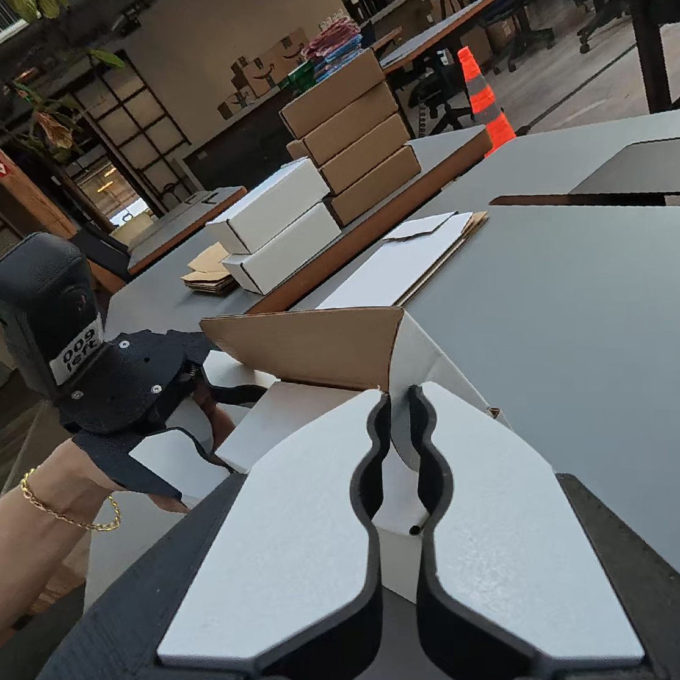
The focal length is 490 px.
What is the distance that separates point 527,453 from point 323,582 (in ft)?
0.163

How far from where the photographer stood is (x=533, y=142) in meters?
0.725

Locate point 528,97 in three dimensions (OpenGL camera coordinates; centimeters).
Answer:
(155.3, 185.0, -413.9)

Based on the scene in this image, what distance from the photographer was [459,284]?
50.3 cm

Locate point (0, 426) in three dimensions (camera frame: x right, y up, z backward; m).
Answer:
(-3.281, -0.957, -5.261)

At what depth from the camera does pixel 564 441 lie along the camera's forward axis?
26.4 cm

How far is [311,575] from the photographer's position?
70 millimetres

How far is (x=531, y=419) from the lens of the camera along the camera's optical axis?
29.4 centimetres

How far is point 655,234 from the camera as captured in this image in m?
0.378

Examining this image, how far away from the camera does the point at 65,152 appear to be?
5062mm

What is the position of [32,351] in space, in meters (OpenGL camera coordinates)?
(-0.145, -0.011, -0.262)

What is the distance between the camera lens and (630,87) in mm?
2987

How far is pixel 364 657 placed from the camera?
6.8 centimetres
